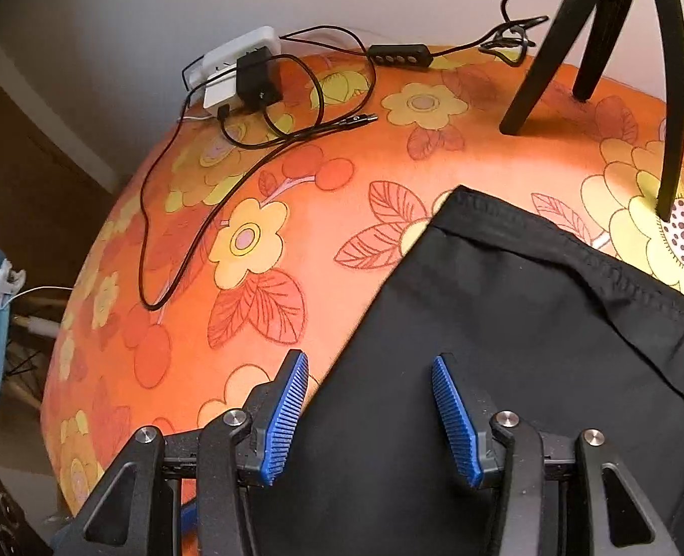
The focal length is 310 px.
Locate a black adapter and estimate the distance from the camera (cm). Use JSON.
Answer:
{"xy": [245, 74], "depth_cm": 26.8}

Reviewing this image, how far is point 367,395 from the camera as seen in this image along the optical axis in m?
0.13

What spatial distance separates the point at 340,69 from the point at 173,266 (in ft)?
0.84

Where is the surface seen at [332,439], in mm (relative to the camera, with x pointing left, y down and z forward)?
(5, 73, 126)

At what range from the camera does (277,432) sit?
3.19 inches

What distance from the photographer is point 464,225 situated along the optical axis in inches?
5.95

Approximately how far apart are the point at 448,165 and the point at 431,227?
0.06 metres

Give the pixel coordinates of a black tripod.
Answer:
(600,47)

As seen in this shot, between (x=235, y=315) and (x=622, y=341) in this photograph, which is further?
(x=235, y=315)

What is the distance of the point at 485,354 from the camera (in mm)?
122

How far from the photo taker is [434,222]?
160mm

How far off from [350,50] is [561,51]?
23.9cm

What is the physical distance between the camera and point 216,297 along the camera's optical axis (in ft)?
0.66

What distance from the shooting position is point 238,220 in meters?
0.22

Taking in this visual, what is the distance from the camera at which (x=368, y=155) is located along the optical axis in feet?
0.68

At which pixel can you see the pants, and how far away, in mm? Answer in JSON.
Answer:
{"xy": [542, 365], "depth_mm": 111}

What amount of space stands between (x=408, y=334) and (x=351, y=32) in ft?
0.99

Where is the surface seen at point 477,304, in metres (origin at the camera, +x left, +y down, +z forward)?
(-0.062, 0.012, 0.133)

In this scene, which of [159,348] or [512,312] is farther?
[159,348]

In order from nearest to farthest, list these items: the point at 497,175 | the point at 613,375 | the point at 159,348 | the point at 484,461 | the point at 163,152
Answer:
the point at 484,461 < the point at 613,375 < the point at 497,175 < the point at 159,348 < the point at 163,152

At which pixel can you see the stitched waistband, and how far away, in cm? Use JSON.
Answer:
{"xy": [592, 260], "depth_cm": 11.7}
